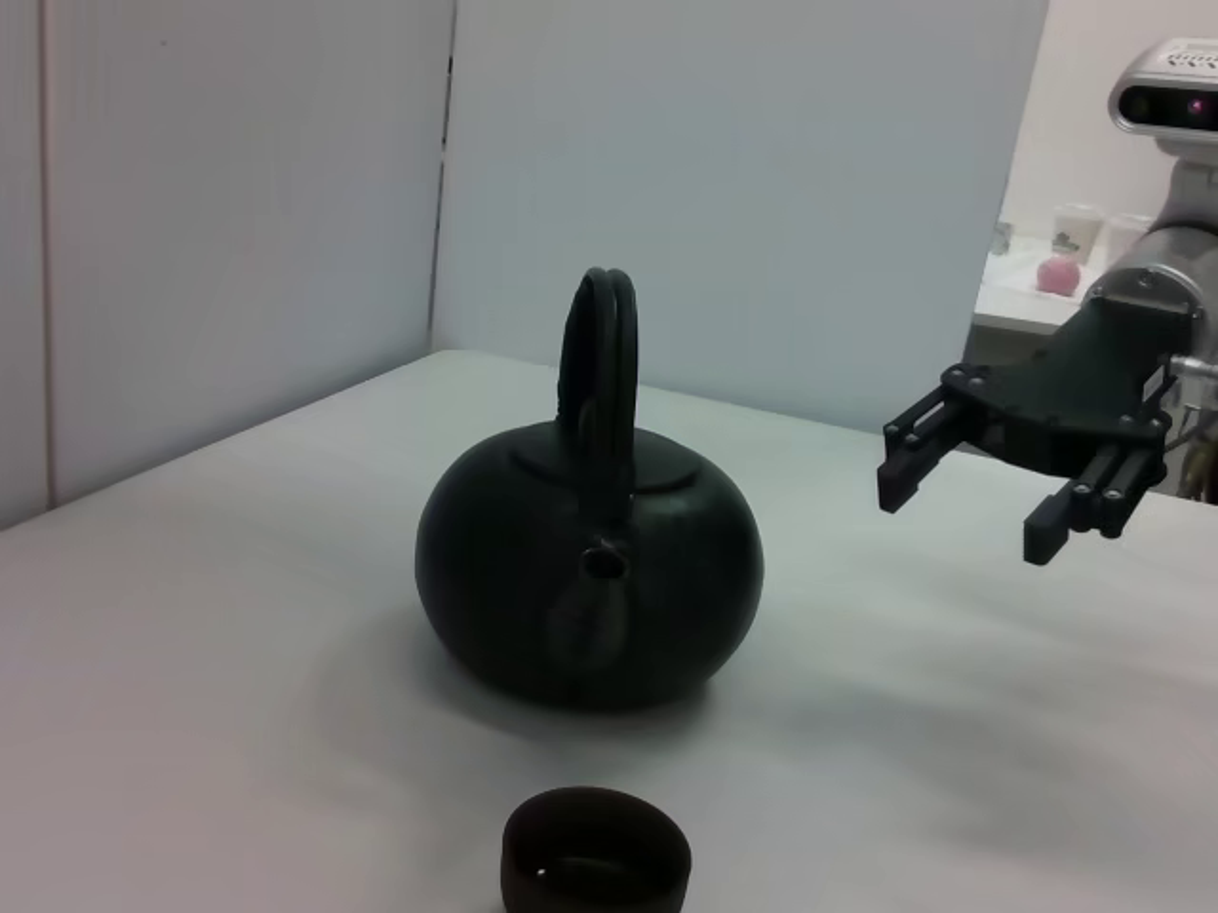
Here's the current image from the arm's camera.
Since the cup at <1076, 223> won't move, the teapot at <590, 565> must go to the right in the image to meet it.
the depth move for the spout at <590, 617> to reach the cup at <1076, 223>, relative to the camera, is farther
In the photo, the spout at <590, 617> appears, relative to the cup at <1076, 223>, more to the left.
